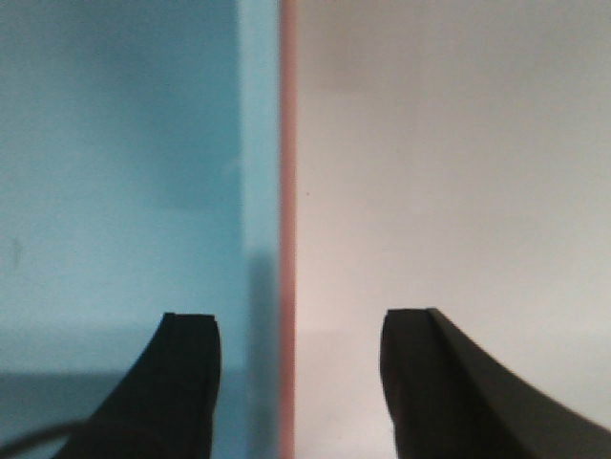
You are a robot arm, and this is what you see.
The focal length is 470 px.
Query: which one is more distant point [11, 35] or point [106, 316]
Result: That would be point [106, 316].
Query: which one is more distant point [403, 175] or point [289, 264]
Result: That would be point [289, 264].
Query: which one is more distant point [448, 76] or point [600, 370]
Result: That would be point [600, 370].
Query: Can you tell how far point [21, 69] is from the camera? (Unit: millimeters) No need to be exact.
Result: Maybe 181 mm.
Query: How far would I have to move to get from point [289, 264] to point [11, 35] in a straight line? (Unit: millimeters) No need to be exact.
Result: Around 141 mm, point to point.
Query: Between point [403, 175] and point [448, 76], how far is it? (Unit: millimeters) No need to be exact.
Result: About 40 mm, straight-line.
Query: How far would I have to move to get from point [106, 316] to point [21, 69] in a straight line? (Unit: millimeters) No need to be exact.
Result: My estimate is 106 mm.
